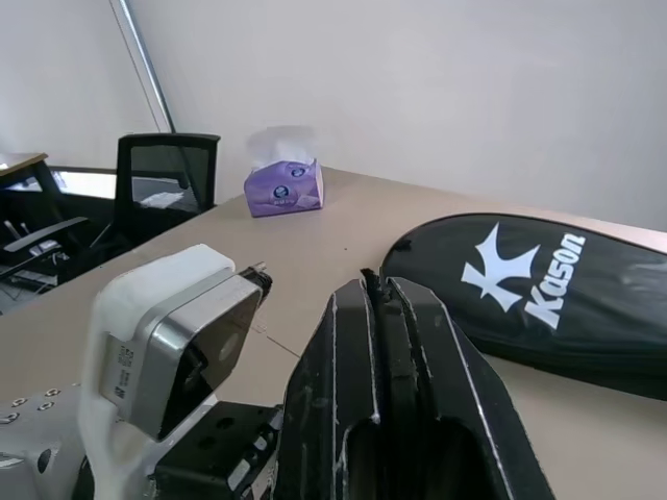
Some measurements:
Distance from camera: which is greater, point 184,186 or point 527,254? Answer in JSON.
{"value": "point 184,186"}
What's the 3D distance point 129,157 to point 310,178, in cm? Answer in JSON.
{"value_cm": 68.6}
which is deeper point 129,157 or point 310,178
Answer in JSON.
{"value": "point 129,157"}
